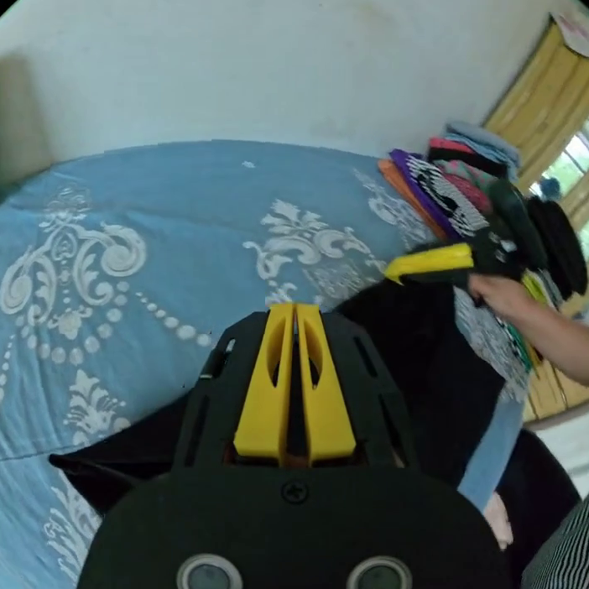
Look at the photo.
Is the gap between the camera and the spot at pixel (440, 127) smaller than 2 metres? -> yes
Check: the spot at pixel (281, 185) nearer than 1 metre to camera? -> yes
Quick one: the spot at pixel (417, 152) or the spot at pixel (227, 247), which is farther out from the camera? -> spot at pixel (417, 152)
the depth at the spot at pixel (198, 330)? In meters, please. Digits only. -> 0.353
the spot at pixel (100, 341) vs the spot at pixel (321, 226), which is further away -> spot at pixel (321, 226)
